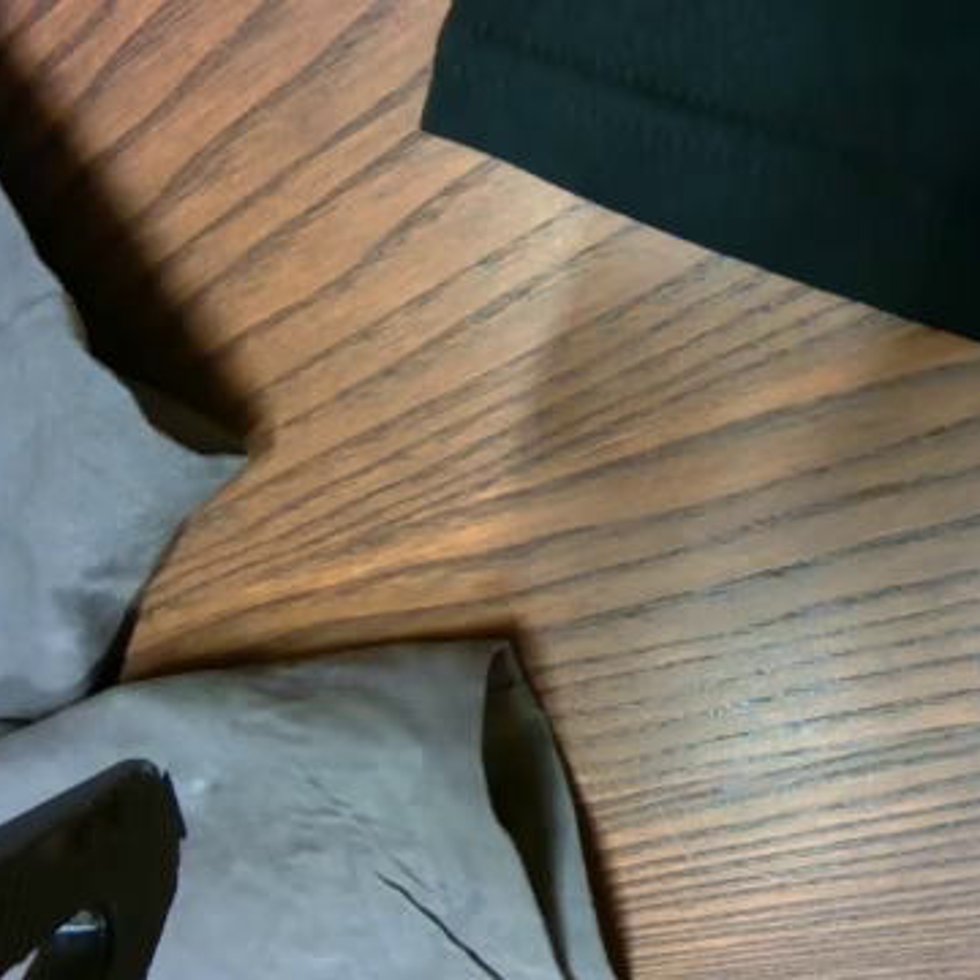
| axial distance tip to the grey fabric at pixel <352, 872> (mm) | 81 |
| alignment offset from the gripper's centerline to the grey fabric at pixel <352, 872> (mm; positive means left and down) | 57, 101 |
